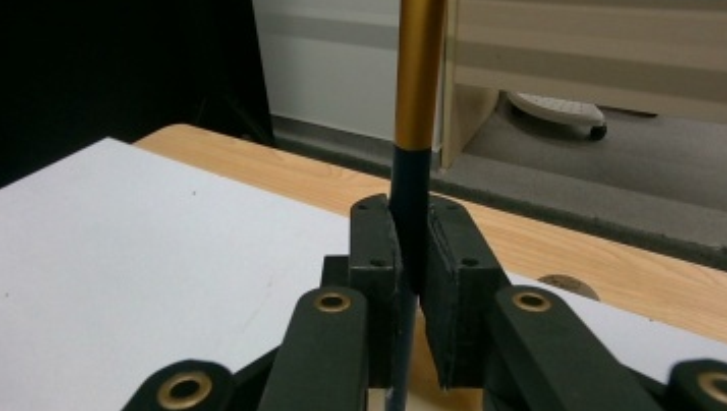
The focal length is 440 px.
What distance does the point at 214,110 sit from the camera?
58.40 inches

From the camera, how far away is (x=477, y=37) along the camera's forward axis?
4.297ft

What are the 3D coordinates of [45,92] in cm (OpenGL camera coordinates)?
(-73.2, 26.1, -101.5)

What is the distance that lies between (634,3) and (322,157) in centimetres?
105.8

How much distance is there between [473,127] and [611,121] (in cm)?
60.3

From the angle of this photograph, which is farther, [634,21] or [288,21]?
[288,21]

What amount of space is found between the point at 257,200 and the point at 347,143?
1310 millimetres

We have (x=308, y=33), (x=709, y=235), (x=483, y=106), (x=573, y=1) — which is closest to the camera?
(x=573, y=1)

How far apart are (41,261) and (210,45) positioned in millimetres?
1117

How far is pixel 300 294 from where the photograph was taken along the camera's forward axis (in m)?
0.326

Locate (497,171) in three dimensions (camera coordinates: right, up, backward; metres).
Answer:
(0.478, 0.119, -1.570)

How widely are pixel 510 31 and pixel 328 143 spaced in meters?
0.781

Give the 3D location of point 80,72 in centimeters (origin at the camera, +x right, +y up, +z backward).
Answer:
(-68.8, 32.4, -107.1)

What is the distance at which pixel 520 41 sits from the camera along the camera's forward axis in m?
1.255

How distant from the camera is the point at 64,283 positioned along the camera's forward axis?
1.152 ft

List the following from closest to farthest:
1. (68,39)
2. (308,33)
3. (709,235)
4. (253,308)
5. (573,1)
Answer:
(253,308)
(68,39)
(573,1)
(709,235)
(308,33)

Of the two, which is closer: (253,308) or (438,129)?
(253,308)

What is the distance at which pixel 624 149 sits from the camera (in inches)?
64.58

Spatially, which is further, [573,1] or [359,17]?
[359,17]

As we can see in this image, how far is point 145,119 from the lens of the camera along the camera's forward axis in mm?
1261

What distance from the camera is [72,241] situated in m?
0.395

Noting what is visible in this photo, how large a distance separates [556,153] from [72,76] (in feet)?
5.059

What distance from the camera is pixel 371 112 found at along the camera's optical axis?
1586mm
